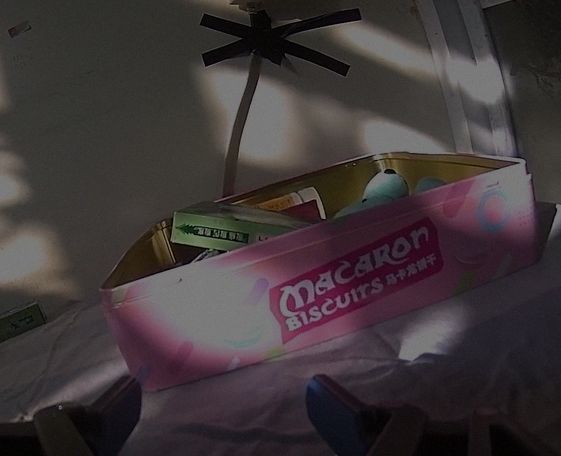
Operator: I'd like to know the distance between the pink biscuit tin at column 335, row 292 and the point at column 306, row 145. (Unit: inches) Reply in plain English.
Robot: Going straight from the pink biscuit tin at column 335, row 292 to the point at column 306, row 145 covers 14.6 in.
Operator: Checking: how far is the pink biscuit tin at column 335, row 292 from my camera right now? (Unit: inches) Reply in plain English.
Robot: The photo places the pink biscuit tin at column 335, row 292 at a depth of 10.0 in.
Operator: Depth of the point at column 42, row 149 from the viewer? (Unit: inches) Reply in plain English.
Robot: Along the camera's viewing axis, the point at column 42, row 149 is 19.9 in out.
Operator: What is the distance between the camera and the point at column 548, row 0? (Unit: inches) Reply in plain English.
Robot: The point at column 548, row 0 appears at a camera distance of 15.9 in.
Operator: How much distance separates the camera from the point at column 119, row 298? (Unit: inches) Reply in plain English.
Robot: The z-distance from the camera to the point at column 119, row 298 is 9.3 in.
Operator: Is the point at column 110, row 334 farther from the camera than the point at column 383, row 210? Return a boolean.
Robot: true
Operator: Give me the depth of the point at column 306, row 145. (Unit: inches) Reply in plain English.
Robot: The estimated depth of the point at column 306, row 145 from the camera is 23.2 in.
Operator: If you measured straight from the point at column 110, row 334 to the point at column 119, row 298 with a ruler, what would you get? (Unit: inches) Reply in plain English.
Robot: The real-world distance between the point at column 110, row 334 and the point at column 119, row 298 is approximately 6.3 in.
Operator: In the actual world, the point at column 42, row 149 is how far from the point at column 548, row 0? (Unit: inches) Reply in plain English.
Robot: Between the point at column 42, row 149 and the point at column 548, row 0, the distance is 26.7 in.
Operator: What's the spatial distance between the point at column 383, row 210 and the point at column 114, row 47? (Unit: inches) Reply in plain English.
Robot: Measured in 3D, the distance from the point at column 383, row 210 to the point at column 114, row 47 is 17.4 in.
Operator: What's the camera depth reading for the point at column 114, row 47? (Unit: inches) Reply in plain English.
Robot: The distance between the camera and the point at column 114, row 47 comes out to 19.9 in.
